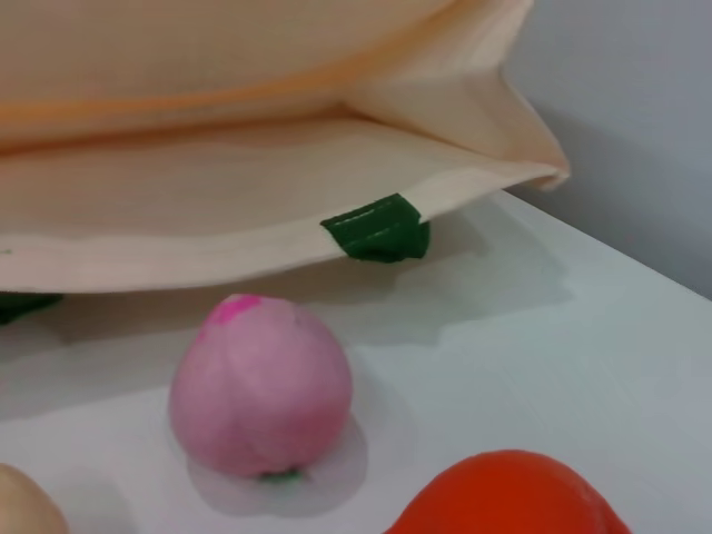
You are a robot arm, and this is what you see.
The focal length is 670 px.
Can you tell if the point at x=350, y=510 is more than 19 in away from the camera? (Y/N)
N

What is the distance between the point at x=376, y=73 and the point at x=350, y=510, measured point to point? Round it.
I get 9 in.

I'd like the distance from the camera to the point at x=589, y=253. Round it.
Looks like 14 in.

